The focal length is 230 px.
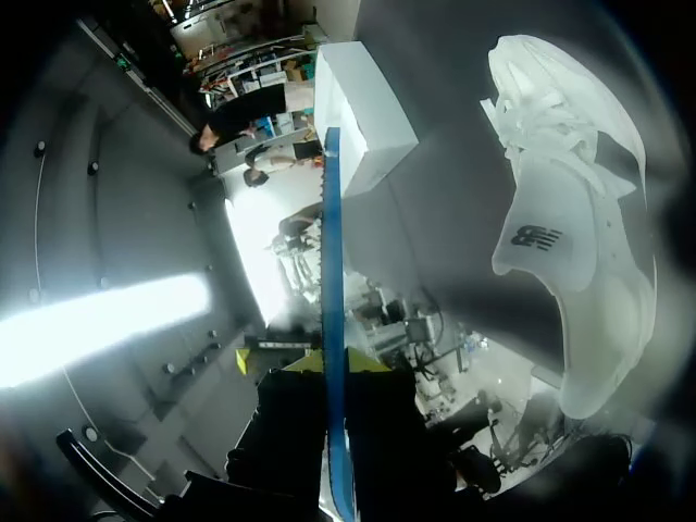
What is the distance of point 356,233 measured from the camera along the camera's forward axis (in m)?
1.228

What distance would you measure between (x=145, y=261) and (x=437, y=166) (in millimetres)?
3138

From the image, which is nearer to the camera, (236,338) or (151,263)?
(151,263)

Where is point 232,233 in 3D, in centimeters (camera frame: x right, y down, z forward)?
(-221.6, -62.7, 430.1)

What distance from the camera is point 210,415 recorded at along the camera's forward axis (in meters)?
2.016

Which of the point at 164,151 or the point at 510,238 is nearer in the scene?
the point at 510,238

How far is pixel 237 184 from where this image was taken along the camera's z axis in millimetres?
4431

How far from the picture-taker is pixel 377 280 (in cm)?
112.0

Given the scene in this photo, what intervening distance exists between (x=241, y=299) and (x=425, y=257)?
15.103ft

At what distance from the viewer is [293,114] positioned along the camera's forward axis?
382.8 cm

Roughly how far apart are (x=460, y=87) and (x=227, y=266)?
4843mm

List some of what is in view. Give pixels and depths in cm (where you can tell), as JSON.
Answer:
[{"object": "shoe", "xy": [564, 216]}, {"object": "white shoebox", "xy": [364, 109], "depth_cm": 33.4}, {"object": "insole", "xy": [331, 272]}]

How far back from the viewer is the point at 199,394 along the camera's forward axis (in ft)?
6.583

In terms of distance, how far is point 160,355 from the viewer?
1.806 meters

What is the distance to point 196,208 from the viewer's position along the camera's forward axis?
12.549 feet

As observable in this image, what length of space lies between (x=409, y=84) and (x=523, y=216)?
0.346 meters

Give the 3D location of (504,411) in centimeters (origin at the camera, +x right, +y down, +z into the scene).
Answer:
(140.6, 127.1, 128.7)

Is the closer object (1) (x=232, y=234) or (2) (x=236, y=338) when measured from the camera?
(2) (x=236, y=338)
